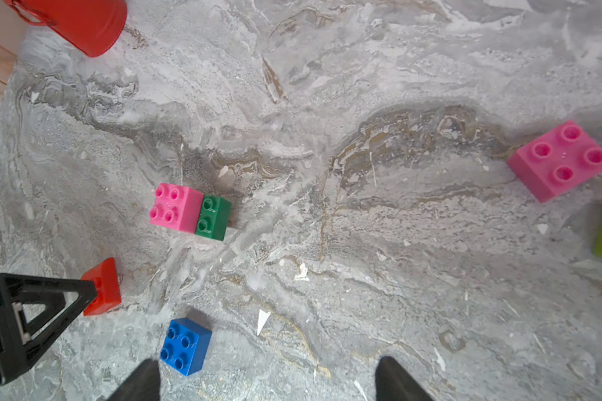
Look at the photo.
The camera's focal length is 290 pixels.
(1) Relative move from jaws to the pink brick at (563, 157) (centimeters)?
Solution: right by 17.0, then up by 3.6, then forward by 10.5
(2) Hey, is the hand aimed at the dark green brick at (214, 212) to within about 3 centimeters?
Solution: no
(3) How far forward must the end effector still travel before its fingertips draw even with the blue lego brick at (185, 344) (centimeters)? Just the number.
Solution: 10.8
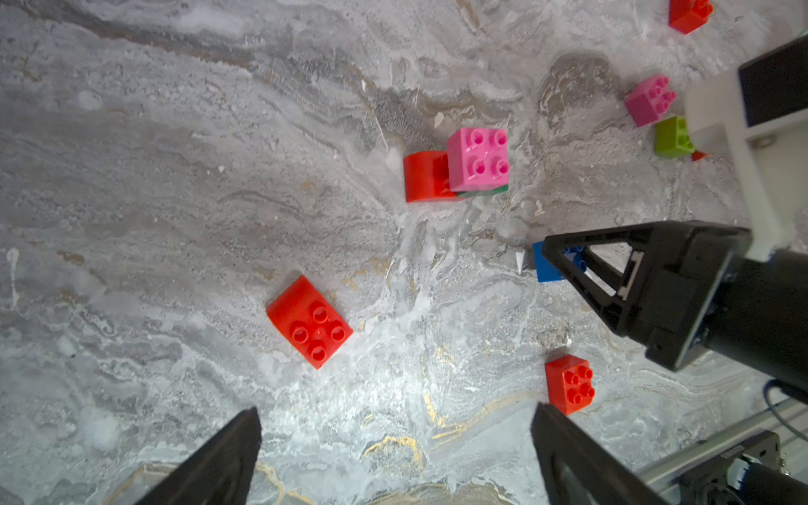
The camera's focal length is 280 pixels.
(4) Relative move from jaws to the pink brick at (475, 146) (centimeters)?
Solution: right by 4.6, then up by 6.8, then forward by 11.2
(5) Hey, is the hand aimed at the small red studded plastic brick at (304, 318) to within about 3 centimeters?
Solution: no
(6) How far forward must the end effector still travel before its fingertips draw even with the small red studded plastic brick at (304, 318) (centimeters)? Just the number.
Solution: 7.6
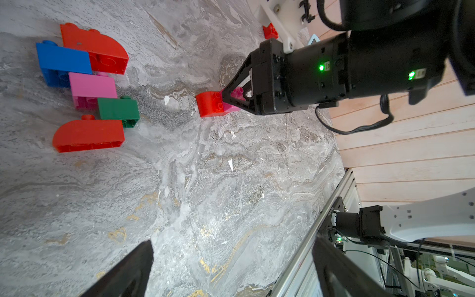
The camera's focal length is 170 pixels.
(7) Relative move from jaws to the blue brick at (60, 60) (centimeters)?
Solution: left by 14.1, then up by 8.9, then forward by 9.0
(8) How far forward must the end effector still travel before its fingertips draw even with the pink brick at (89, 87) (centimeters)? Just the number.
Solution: 9.2
